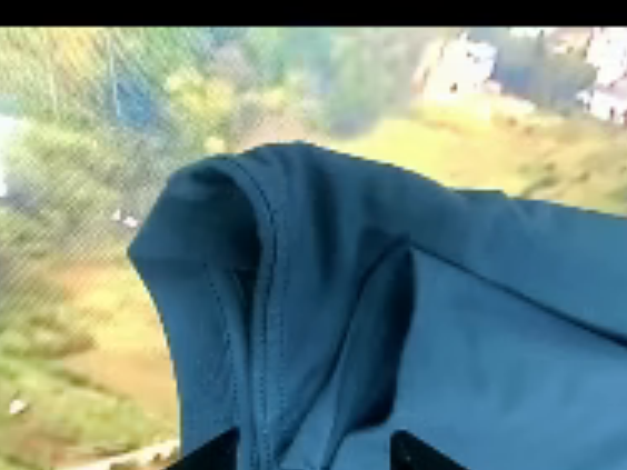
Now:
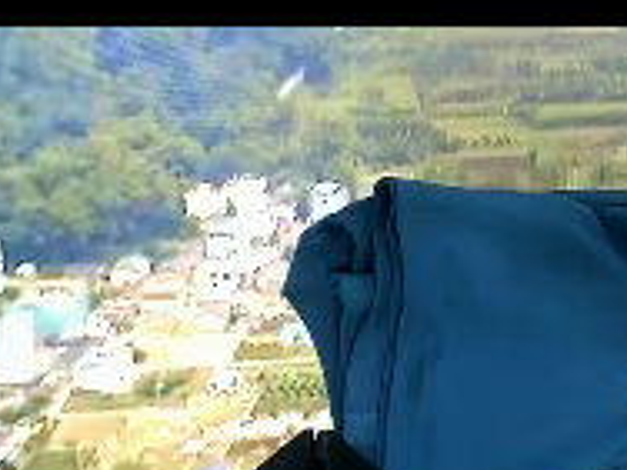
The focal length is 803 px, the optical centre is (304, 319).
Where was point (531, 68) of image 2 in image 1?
out of view
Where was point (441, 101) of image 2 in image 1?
out of view
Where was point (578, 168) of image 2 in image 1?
out of view
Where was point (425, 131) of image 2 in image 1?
out of view
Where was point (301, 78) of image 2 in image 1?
out of view
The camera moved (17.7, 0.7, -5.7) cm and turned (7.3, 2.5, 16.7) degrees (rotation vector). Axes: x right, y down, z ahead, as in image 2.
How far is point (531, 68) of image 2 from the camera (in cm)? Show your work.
Same point in image 1: out of view, so can't triangulate
Depth by eye ≈ 44.5 cm
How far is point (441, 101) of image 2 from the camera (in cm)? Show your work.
Same point in image 1: out of view, so can't triangulate
Depth by eye ≈ 42.8 cm
